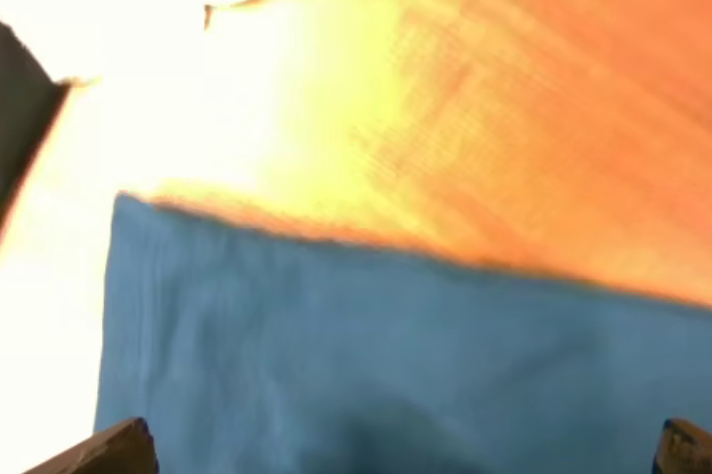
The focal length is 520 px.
For the fingers to line up with the white cloth at column 91, row 19, the hand should shift 0.117 metres to the left.
The white cloth at column 91, row 19 sits 0.190 metres from the camera.
